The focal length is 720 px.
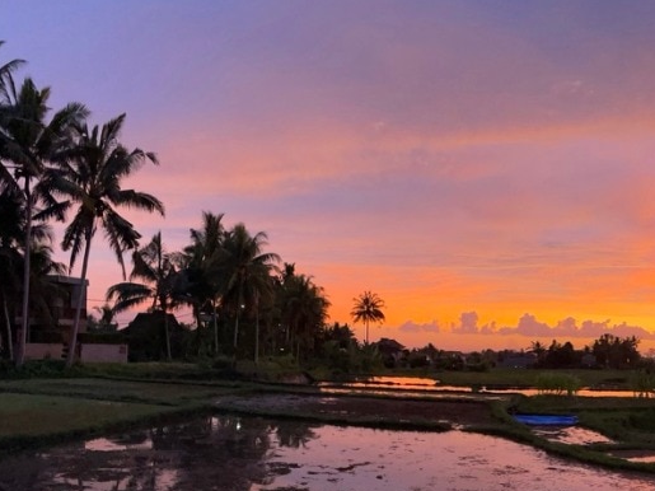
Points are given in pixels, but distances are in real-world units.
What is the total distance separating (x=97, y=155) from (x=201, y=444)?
15699 millimetres

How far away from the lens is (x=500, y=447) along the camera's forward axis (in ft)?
45.6

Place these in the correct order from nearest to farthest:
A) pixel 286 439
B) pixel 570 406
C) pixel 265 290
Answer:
pixel 286 439 < pixel 570 406 < pixel 265 290

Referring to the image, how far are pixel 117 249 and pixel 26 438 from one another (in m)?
16.3

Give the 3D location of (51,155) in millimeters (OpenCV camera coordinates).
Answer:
(-9635, -3134, 25227)

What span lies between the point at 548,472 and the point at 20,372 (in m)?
20.2

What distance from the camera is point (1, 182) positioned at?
80.4 ft

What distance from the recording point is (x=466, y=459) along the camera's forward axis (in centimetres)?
1229

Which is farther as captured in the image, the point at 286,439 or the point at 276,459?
the point at 286,439

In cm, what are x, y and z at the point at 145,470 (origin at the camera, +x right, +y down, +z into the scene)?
(-268, 331, 1074)

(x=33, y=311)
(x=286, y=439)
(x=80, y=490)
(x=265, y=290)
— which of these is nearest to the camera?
(x=80, y=490)

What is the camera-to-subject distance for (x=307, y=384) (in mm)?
29714

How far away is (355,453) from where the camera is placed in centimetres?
1268

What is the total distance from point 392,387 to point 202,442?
17267 mm

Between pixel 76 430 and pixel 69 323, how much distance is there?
2514cm

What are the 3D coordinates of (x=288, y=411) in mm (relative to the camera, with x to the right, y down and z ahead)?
(-1025, 4332, 18868)

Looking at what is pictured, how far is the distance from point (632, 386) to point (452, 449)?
58.3 ft

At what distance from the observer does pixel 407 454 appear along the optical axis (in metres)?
12.6

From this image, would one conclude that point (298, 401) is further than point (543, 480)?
Yes

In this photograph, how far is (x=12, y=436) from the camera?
12.0 m

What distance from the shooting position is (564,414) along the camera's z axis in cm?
2042

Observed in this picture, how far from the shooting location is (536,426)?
58.9ft

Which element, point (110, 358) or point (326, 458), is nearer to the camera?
point (326, 458)
